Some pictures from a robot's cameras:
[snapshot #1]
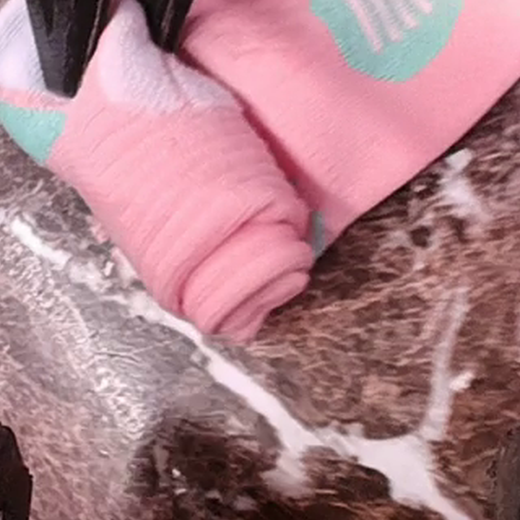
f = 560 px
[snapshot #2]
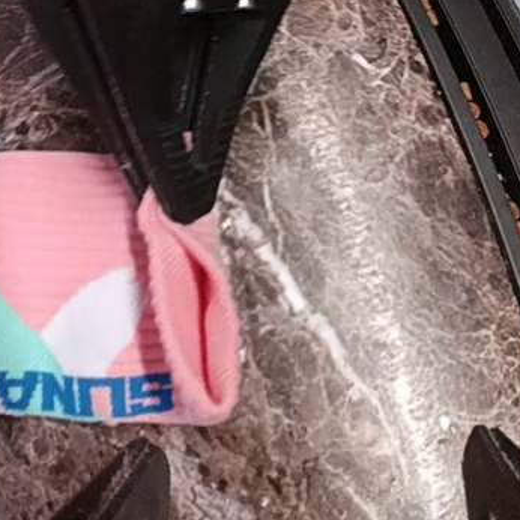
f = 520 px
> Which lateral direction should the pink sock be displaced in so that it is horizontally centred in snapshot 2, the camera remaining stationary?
right
